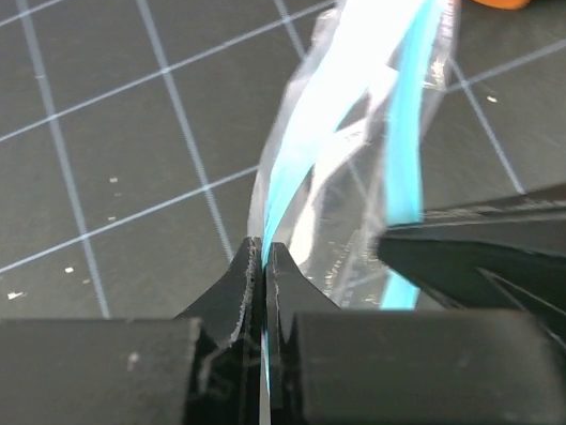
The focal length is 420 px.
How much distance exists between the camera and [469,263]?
0.384ft

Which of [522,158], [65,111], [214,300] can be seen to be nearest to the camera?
[214,300]

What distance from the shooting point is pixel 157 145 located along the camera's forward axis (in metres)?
0.33

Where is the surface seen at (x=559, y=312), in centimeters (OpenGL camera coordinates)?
(6.8, -2.5, -10.5)

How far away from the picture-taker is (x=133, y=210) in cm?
32.5

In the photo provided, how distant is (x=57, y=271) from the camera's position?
32.2cm

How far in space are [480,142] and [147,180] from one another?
0.835ft

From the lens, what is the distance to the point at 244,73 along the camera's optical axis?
0.34 m

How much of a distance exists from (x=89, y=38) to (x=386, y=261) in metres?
0.34

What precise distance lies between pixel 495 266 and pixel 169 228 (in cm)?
25.3

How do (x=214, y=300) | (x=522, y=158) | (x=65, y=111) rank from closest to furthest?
(x=214, y=300)
(x=522, y=158)
(x=65, y=111)

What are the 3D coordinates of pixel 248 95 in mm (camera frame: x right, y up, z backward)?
(-27, 93, -332)

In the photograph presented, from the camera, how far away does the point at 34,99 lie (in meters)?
0.35

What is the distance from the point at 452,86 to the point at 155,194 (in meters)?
0.24

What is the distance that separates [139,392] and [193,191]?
300 mm

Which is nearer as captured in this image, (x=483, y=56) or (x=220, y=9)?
(x=483, y=56)

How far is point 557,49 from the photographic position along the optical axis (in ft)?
1.04

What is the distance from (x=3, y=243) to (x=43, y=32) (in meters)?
0.19

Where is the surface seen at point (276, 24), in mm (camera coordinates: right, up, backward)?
(-5, 155, -340)

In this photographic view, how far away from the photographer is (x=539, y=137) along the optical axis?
0.31 meters

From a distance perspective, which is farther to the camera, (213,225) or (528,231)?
(213,225)

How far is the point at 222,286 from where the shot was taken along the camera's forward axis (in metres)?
0.10

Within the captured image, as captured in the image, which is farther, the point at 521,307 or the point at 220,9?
the point at 220,9
